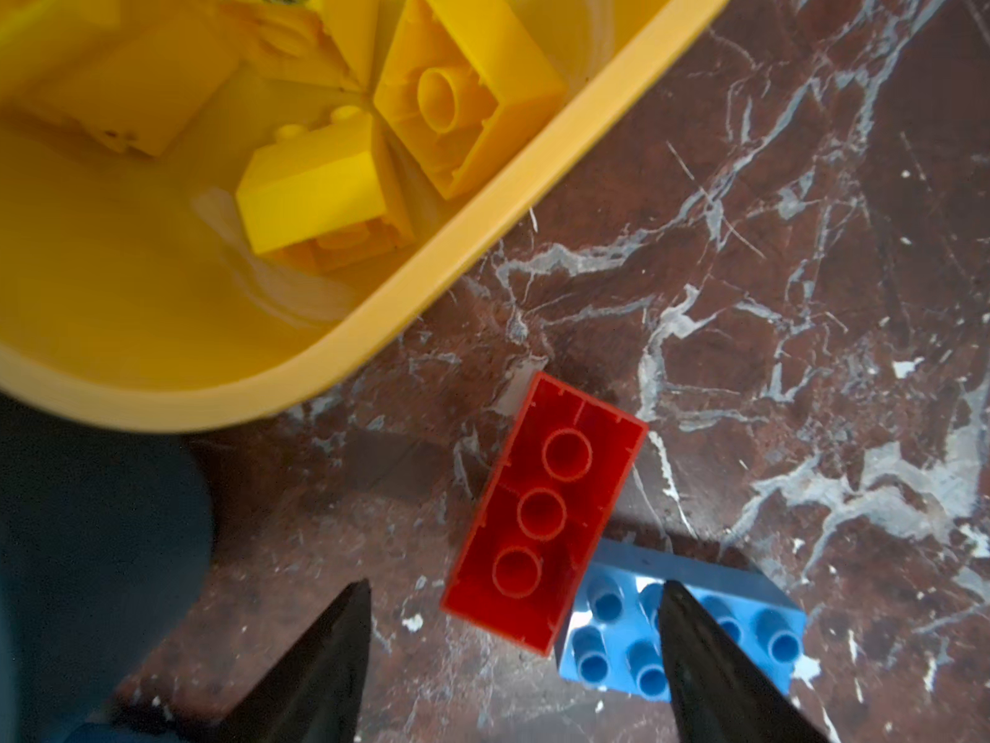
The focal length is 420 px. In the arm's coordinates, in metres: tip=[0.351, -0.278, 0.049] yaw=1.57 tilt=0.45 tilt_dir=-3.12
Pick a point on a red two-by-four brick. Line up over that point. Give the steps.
Red two-by-four brick: pixel (542, 508)
Where the gripper would land: (510, 575)
Offset right in the image ≈ 0.009 m
Offset up in the image ≈ 0.016 m
Image right, in the arm's axes = (cos(yaw), sin(yaw)) = (cos(1.57), sin(1.57)) = (0.001, 1.000)
Image up, in the arm's axes = (-sin(yaw), cos(yaw)) = (-1.000, 0.001)
Move = offset right × image right + offset up × image up = 0.009 × (0.001, 1.000) + 0.016 × (-1.000, 0.001) = (-0.016, 0.009) m
Goal = tip + move = (0.351, -0.278) + (-0.016, 0.009) = (0.335, -0.269) m
Length of the move = √((-0.016)² + 0.009²) = 0.018 m
Lined up already (within 0.02 m)? 0.018 < 0.02, so yes
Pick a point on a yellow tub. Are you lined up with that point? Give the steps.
Yellow tub: pixel (501, 192)
Where the gripper would land: (510, 575)
Offset right in the image ≈ -0.001 m
Offset up in the image ≈ 0.076 m
Image right, in the arm's axes = (cos(yaw), sin(yaw)) = (cos(1.57), sin(1.57)) = (0.001, 1.000)
Image up, in the arm's axes = (-sin(yaw), cos(yaw)) = (-1.000, 0.001)
Move = offset right × image right + offset up × image up = -0.001 × (0.001, 1.000) + 0.076 × (-1.000, 0.001) = (-0.076, -0.001) m
Goal = tip + move = (0.351, -0.278) + (-0.076, -0.001) = (0.275, -0.279) m
Length of the move = √((-0.076)² + (-0.001)²) = 0.076 m
Lined up (within 0.02 m)? 0.076 ≥ 0.02, so no
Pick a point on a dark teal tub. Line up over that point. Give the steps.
Dark teal tub: pixel (83, 514)
Where the gripper would land: (510, 575)
Offset right in the image ≈ -0.086 m
Offset up in the image ≈ 0.025 m
Image right, in the arm's axes = (cos(yaw), sin(yaw)) = (cos(1.57), sin(1.57)) = (0.001, 1.000)
Image up, in the arm's axes = (-sin(yaw), cos(yaw)) = (-1.000, 0.001)
Move = offset right × image right + offset up × image up = -0.086 × (0.001, 1.000) + 0.025 × (-1.000, 0.001) = (-0.025, -0.086) m
Goal = tip + move = (0.351, -0.278) + (-0.025, -0.086) = (0.326, -0.364) m
Length of the move = √((-0.025)² + (-0.086)²) = 0.090 m
Lined up already (within 0.02 m)? 0.090 ≥ 0.02, so no
